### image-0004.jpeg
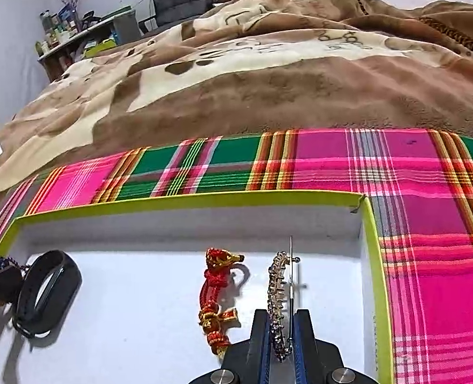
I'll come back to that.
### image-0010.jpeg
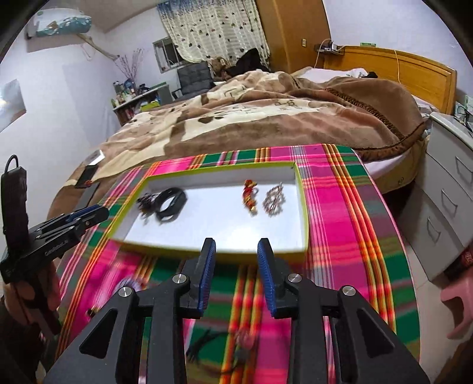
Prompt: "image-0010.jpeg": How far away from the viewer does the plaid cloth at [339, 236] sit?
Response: 19.2cm.

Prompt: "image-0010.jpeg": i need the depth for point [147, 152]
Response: 66.8cm.

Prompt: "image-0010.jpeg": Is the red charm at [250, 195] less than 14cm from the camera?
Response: No.

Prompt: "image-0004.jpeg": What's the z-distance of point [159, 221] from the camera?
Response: 17.4cm.

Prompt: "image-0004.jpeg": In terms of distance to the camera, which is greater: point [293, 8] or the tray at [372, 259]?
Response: Point [293, 8].

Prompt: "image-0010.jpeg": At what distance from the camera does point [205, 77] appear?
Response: 202.0cm.

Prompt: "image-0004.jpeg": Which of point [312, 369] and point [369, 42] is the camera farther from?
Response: Point [369, 42].

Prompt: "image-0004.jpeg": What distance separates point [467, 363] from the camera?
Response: 8.5cm.

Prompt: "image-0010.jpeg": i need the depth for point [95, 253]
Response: 24.8cm.

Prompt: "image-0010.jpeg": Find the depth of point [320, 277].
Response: 16.3cm.

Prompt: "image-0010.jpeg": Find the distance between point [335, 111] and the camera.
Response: 63.4cm.

